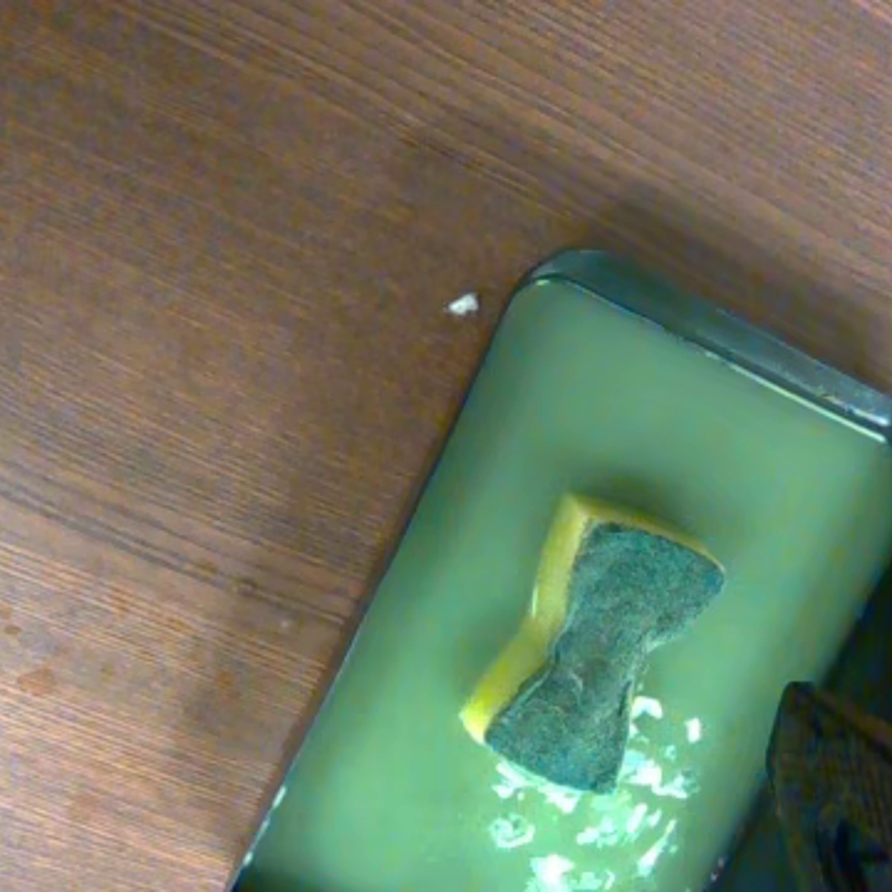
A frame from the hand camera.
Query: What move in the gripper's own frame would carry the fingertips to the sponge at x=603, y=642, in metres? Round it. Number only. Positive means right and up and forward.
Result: [0.07, -0.10, 0.14]
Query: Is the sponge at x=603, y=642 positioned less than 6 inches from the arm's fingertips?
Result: nope
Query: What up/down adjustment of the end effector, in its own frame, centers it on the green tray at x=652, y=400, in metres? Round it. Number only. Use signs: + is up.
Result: -0.04
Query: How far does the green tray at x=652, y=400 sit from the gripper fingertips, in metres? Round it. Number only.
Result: 0.21
